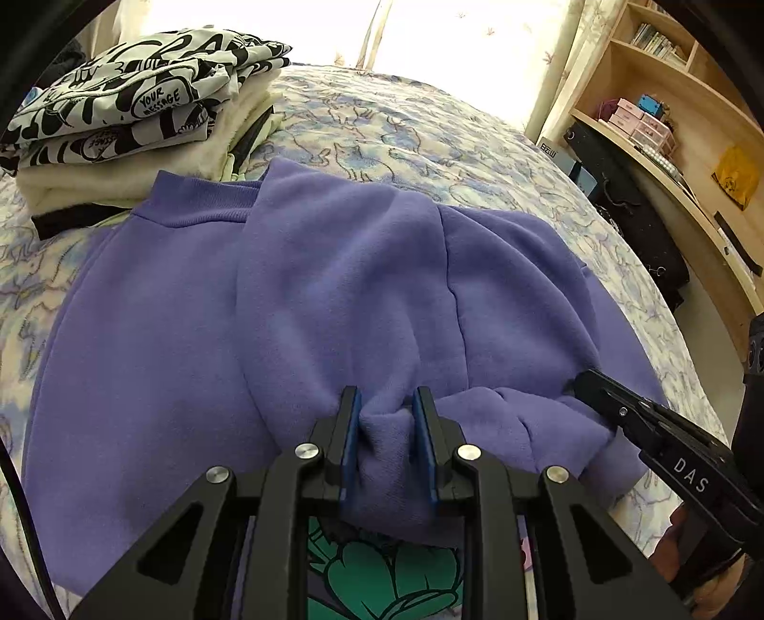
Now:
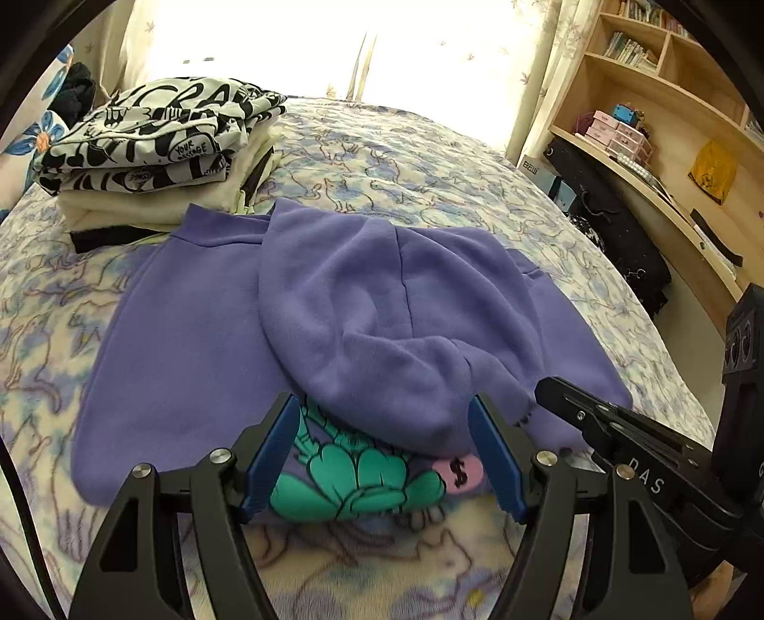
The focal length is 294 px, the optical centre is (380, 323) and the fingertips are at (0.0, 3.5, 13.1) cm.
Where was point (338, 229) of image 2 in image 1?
[358, 205]
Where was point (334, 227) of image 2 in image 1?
[352, 202]
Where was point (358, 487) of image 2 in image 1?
[397, 598]
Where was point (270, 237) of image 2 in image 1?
[260, 213]
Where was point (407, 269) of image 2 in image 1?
[456, 269]
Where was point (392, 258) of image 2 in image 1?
[436, 252]
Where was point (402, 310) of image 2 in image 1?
[453, 334]
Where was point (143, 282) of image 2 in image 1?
[89, 277]
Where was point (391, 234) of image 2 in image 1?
[434, 217]
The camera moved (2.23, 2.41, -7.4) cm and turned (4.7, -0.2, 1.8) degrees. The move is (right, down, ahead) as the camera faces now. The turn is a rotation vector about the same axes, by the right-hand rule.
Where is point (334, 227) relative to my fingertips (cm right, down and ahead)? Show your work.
Same point in image 1: (352, 202)
Lens distortion: small
Without the rotation = (352, 202) rotated by (-4.7, 0.2, -1.8) degrees = (351, 230)
Disparity in x = 351 - 334 = 17 px
Pixels from centre = 351 - 380 = -29 px
Depth = (focal length × move right - pixels from centre × move ahead) / disparity = (294 × 2.23 - (-29) × (-7.4)) / 17 = (655.62 - 214.6) / 17 = 441.02 / 17 = 25.9 cm
Right of the camera ≈ -4.2 cm
Down from the camera ≈ -8.8 cm
Offset = (right, down, depth) - fingertips = (-4.2, -8.8, 25.9) - (0.0, 3.5, 13.1) = (-4.2, -12.3, 12.8) cm
Would the fingertips close on that exact spot? no
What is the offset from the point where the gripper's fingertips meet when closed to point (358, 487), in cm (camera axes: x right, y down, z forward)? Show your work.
Same point in image 1: (397, 598)
Lens distortion: too large to triangulate
Depth by eye ≈ 14.1 cm
Right of the camera ≈ -1.2 cm
Down from the camera ≈ 8.9 cm
Offset = (right, down, depth) - fingertips = (-1.2, 8.9, 14.1) - (0.0, 3.5, 13.1) = (-1.2, 5.4, 1.0) cm
Would the fingertips close on that exact spot? no
